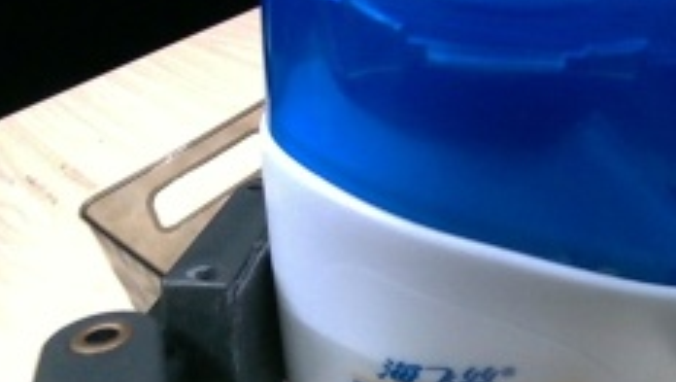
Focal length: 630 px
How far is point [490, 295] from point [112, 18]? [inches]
43.4
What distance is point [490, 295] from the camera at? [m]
0.064
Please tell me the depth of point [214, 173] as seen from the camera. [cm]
47.4
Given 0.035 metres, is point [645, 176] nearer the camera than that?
nope
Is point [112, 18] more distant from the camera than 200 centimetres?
nope
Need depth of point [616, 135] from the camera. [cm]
5.8
